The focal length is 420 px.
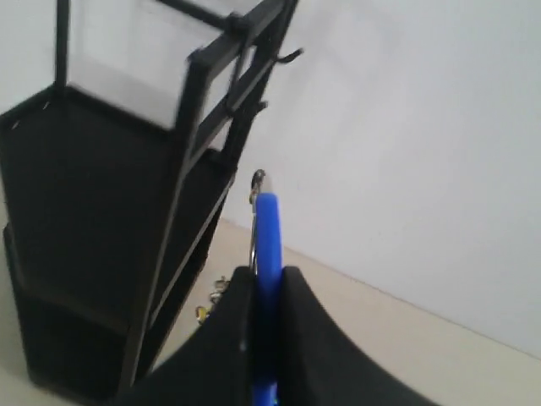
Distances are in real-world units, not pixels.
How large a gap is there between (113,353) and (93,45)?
39.5 cm

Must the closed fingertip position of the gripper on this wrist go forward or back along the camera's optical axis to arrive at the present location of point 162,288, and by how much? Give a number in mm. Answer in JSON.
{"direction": "forward", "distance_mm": 227}

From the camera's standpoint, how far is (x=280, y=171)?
59.3 centimetres

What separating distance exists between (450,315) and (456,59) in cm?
40.4

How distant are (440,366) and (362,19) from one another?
0.47 metres

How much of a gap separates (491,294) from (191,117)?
57.5cm

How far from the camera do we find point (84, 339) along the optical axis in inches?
18.35

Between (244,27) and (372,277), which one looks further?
(372,277)

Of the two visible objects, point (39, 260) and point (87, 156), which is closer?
point (39, 260)

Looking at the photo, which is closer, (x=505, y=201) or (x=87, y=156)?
(x=87, y=156)

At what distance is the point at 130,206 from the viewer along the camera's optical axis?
1.341 feet

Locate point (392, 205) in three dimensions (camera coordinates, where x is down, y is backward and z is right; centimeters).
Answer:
(2.7, -57.0, 16.8)

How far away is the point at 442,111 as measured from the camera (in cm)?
47.9

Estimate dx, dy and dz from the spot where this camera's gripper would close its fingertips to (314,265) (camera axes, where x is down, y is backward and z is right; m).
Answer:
(0.094, -0.545, 0.072)

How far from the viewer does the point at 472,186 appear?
0.52m

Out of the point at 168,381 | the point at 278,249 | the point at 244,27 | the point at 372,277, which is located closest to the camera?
the point at 168,381

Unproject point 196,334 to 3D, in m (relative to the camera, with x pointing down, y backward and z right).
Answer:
(0.029, -0.081, -0.014)

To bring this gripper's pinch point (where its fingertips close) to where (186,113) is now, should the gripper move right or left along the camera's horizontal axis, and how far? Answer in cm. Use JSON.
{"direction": "left", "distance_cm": 3.9}

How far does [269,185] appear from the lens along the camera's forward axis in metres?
0.60

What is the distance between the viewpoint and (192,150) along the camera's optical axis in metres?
0.24

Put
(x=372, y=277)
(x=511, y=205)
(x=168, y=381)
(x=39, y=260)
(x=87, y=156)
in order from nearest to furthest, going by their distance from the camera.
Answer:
(x=168, y=381) → (x=39, y=260) → (x=87, y=156) → (x=511, y=205) → (x=372, y=277)

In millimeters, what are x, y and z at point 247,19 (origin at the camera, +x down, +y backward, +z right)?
(-90, -227, -12)

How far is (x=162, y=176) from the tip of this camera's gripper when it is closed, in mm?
125

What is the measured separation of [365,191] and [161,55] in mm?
325

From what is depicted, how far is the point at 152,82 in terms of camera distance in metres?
0.57

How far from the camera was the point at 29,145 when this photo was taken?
1.414 ft

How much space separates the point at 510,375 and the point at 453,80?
0.45 metres
